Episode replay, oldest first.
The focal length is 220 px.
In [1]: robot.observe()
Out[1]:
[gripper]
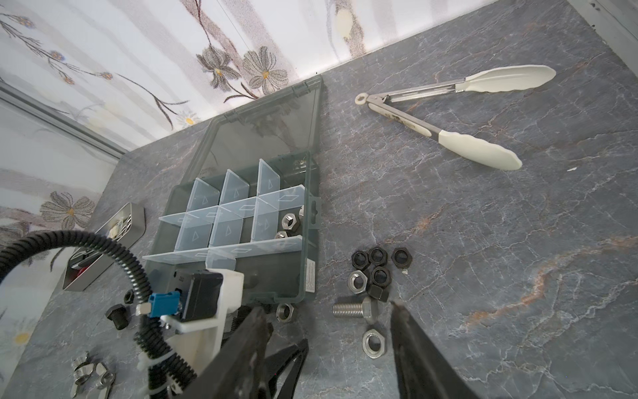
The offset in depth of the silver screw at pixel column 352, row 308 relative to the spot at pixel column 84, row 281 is -23.3 cm.
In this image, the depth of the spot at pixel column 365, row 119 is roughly 38.0 cm.
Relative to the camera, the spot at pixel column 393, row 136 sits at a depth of 34.3 cm.
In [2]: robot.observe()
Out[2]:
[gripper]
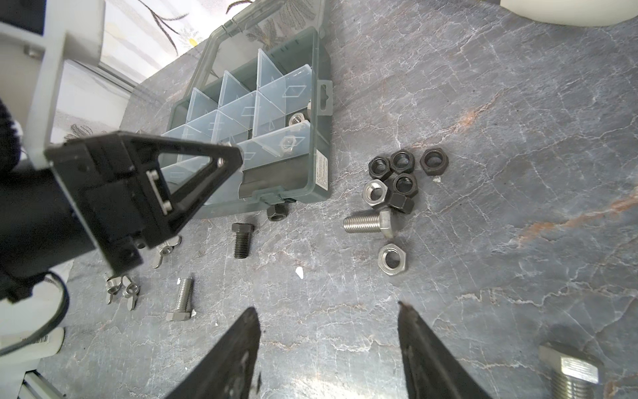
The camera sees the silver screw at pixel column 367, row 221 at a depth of 20.7 cm.
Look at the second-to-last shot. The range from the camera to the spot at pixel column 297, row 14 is 43.4 cm.
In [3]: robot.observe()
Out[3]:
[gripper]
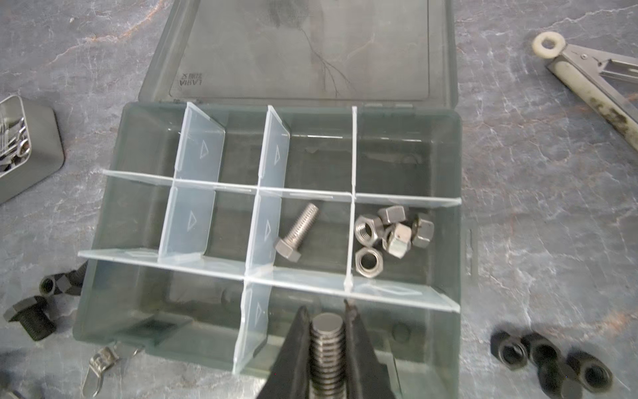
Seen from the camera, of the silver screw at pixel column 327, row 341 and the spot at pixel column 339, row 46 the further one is the spot at pixel column 339, row 46.
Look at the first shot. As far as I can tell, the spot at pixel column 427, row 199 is 28.4 cm from the camera.
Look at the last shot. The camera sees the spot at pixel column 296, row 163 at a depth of 22.7 cm.
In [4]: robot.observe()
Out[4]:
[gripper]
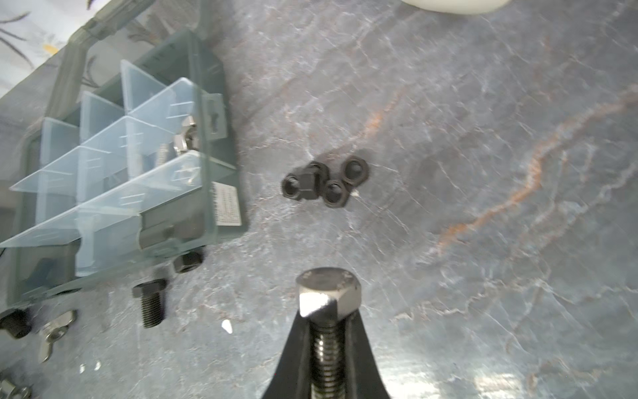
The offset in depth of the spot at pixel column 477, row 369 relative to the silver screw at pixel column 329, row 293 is 6.6 cm.
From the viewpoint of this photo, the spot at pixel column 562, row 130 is 14.5 cm away.
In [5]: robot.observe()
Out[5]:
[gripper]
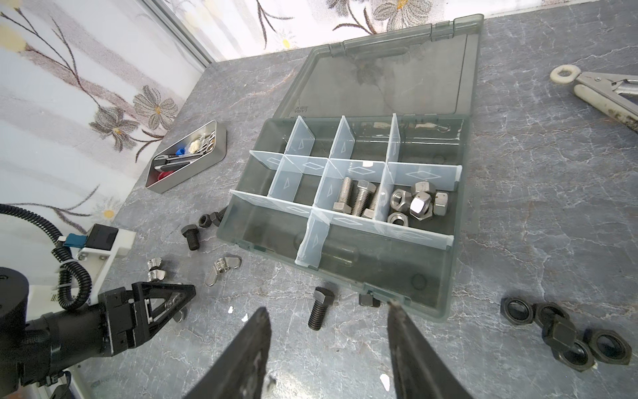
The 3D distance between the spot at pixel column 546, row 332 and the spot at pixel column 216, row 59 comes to 87.7 cm.
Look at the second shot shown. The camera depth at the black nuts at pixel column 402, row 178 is 20.8 cm.
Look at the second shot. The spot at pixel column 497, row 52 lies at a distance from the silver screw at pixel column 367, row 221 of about 18.8 cm.
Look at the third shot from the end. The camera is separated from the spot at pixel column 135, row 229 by 22.5 cm.
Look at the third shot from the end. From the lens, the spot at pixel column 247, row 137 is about 23.9 cm away.
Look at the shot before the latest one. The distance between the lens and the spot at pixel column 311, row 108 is 21.2 cm.
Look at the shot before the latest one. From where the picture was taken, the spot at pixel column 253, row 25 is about 25.4 cm away.
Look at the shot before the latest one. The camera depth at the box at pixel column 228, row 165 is 21.1 cm.
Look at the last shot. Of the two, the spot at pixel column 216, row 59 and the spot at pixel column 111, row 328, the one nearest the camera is the spot at pixel column 111, row 328.
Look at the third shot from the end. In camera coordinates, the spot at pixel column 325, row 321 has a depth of 7.9 cm.
